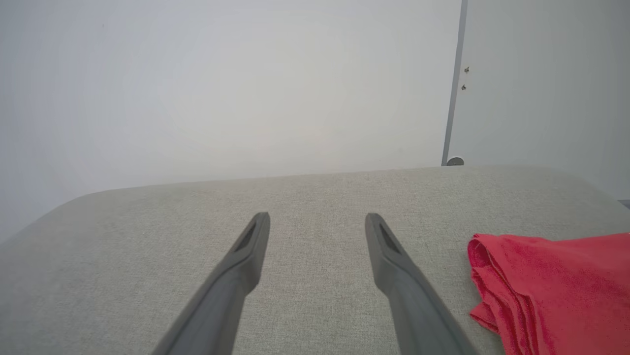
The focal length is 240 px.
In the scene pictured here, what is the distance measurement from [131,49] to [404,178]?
0.702m

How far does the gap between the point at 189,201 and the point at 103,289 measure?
185mm

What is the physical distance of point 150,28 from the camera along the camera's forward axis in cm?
54.1

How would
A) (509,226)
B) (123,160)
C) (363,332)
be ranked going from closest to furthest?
(363,332) < (509,226) < (123,160)

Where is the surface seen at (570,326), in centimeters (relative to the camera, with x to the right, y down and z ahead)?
(17.4, 8.8, 15.4)

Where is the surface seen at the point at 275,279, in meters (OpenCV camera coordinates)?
(-0.041, 0.087, 0.255)

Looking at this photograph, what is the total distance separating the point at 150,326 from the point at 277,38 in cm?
56.0

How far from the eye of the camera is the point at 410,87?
53.8 centimetres

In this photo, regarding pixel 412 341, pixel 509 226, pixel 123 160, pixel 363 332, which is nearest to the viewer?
pixel 412 341

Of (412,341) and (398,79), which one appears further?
(398,79)

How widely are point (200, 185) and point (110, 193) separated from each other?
10.13 inches

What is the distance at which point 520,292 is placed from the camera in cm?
17.5

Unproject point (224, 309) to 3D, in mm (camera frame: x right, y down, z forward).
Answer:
(-25, 31, 66)

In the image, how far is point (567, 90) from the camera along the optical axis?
529 millimetres

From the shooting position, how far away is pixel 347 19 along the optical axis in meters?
0.489

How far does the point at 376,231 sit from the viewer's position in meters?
0.097

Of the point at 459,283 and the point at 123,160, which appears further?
the point at 123,160

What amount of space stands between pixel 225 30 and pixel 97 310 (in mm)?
564

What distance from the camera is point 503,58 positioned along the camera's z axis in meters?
0.520

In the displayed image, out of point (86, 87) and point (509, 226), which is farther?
point (86, 87)

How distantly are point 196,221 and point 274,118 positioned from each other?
352mm

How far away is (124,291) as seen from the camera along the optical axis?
27.5 centimetres

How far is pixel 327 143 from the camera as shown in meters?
0.636
